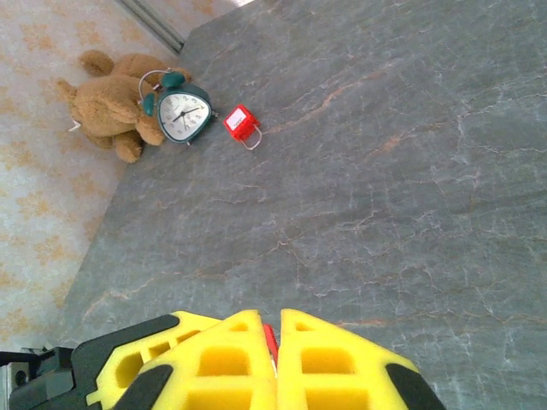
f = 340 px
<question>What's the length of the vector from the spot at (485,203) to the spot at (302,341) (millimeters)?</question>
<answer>240mm</answer>
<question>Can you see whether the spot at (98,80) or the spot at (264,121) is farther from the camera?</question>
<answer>the spot at (98,80)</answer>
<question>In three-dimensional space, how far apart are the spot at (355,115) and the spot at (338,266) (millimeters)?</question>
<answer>169mm</answer>
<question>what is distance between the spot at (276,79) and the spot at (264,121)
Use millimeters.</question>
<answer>75mm</answer>
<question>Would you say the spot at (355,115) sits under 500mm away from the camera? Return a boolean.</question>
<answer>true</answer>
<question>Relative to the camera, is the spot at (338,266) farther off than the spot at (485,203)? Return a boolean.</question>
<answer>true</answer>
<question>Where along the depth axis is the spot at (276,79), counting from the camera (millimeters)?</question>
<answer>485mm</answer>
